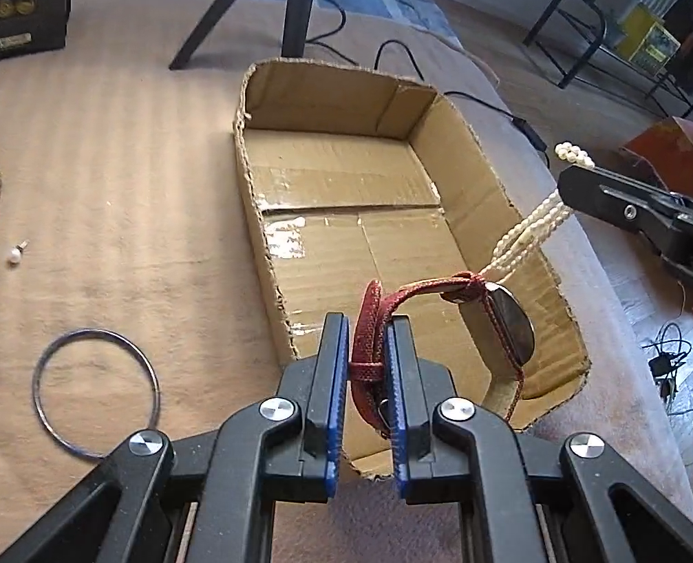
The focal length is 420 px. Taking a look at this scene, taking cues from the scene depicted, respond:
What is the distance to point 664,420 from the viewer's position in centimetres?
32.6

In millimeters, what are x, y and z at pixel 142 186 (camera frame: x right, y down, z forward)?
(-133, -57, 248)

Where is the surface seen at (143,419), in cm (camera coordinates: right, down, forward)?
(-10.1, 7.2, 18.9)

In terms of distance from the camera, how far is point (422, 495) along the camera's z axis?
0.237ft

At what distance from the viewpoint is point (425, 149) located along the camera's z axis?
0.341 m

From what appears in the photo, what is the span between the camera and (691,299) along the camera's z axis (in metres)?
1.111

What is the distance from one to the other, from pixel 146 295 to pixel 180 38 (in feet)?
0.842

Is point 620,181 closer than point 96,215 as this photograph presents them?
Yes

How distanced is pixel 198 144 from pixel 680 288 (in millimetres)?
1494

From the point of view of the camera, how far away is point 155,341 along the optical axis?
0.210 metres

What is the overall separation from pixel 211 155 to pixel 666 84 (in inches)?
101.23

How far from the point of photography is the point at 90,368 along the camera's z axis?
0.188m

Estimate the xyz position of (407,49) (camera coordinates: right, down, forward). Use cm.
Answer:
(7.2, -27.7, 45.1)

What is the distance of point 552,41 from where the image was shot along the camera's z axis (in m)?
1.751

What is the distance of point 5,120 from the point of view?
0.221 meters

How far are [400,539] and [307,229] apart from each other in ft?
0.653

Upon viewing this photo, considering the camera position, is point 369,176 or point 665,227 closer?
point 665,227

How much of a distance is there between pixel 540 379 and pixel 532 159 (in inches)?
11.79

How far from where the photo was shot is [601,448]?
0.217 feet

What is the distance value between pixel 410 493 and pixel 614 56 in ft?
6.859

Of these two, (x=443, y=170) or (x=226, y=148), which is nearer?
(x=226, y=148)

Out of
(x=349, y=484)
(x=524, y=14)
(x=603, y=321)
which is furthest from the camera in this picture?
(x=524, y=14)

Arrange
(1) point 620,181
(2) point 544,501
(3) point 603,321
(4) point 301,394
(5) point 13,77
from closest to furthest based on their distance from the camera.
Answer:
(2) point 544,501 < (4) point 301,394 < (1) point 620,181 < (5) point 13,77 < (3) point 603,321
